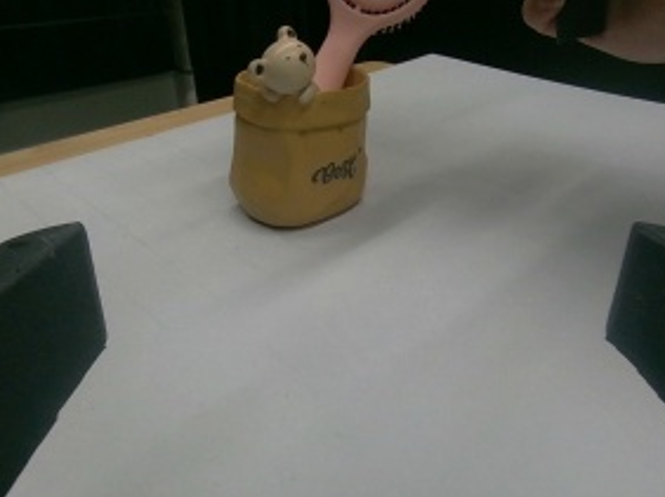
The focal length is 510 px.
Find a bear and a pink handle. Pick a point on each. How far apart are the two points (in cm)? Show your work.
Bear: at (284, 64), depth ≈ 24.2 cm
Pink handle: at (350, 45), depth ≈ 29.5 cm
Difference in the image plane ≈ 4.7 cm
Depth difference = 29.5 − 24.2 = 5.3 cm
Total distance = √(difference in the image plane² + depth difference²) = √(4.7² + 5.3²) = 7.1 cm
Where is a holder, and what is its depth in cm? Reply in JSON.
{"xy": [300, 156], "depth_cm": 27.5}
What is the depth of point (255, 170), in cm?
28.6
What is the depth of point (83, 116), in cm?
164.4
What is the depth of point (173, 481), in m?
0.168
